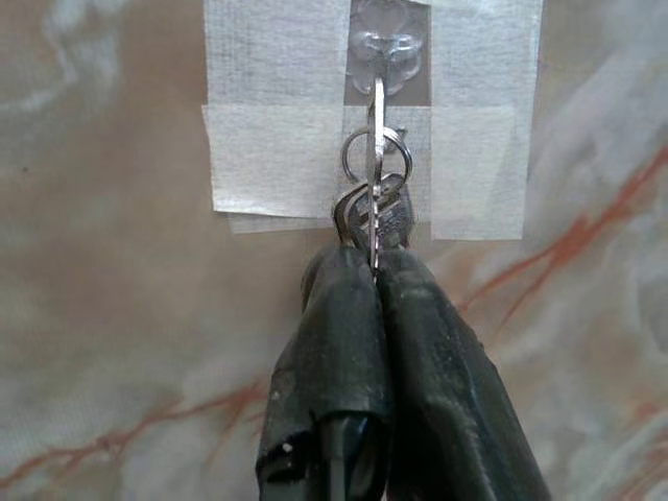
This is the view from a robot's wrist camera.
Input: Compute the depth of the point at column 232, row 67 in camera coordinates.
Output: 10.1 cm.
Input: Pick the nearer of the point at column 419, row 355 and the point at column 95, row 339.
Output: The point at column 419, row 355.
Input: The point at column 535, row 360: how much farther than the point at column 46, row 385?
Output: 5.3 cm.
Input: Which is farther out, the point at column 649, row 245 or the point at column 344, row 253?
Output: The point at column 649, row 245.
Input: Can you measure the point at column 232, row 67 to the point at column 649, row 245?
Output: 17.0 cm.
